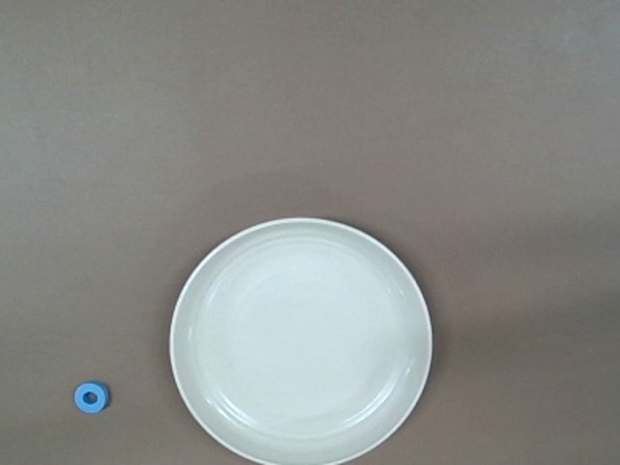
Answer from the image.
> What's the camera depth reading for the point at (101, 274), in millimetres?
It's about 484 mm away.
> What distance is the point at (453, 279) from the camera at, in millimetres?
Roughly 480 mm.
> Quick check: how far is the point at (553, 94) from the point at (101, 274), in millimetres?
Just about 372 mm.
> What's the camera's distance to the point at (23, 69), in millimetres?
Roughly 468 mm from the viewpoint.
